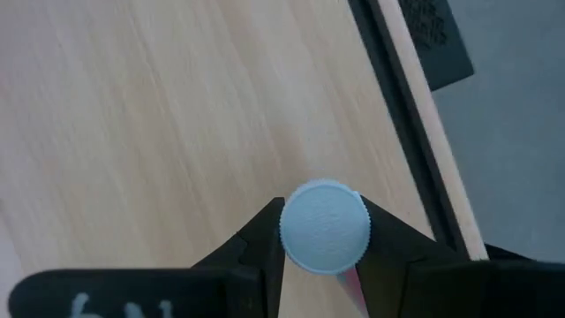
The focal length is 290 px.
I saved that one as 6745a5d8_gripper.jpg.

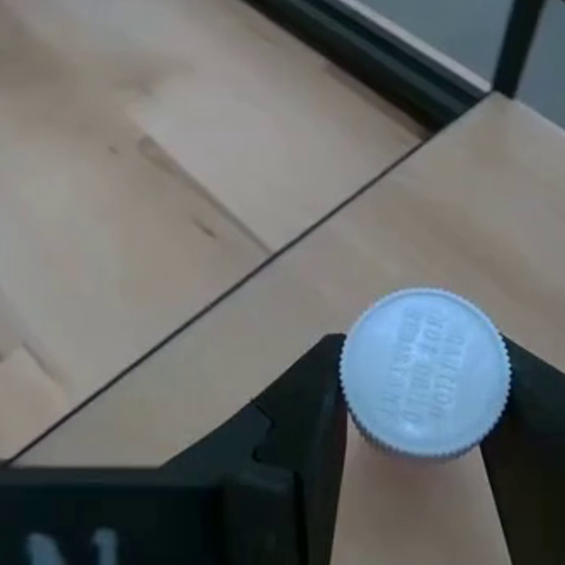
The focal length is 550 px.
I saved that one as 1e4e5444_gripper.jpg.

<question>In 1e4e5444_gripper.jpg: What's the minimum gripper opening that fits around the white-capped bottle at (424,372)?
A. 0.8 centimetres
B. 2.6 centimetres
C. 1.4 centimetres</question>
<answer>B.</answer>
